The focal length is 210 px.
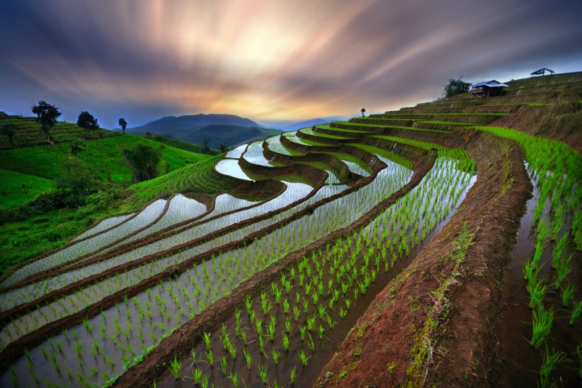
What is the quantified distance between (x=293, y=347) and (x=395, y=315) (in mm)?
1748

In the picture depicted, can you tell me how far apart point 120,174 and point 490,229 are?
50345mm

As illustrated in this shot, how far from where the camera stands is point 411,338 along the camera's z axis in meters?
2.36

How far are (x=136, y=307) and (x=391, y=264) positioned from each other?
630cm

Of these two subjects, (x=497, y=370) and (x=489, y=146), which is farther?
(x=489, y=146)

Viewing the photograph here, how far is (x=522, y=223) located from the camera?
4.46 m

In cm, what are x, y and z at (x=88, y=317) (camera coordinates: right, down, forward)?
(-471, 289, 484)

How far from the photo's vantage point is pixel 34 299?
6.72 metres

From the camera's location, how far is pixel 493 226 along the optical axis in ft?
13.4

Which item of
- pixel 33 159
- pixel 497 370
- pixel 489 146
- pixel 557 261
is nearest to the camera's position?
pixel 497 370

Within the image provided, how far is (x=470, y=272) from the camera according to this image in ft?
9.71

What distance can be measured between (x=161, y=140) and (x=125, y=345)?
262ft

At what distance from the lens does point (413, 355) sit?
7.11 feet

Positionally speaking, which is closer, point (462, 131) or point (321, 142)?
point (462, 131)

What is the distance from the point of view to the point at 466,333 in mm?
2209

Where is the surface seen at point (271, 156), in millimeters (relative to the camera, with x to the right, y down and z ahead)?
(-2597, -5117, 28281)

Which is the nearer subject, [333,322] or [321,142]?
[333,322]

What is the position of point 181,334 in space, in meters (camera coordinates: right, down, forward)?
(-2.01, 2.57, 3.78)

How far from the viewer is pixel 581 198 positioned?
185 inches

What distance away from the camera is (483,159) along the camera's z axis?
11.5m

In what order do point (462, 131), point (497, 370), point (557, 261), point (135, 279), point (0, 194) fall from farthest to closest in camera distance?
point (0, 194) → point (462, 131) → point (135, 279) → point (557, 261) → point (497, 370)

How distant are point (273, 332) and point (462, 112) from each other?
3133 cm

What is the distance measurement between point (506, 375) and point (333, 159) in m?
18.7
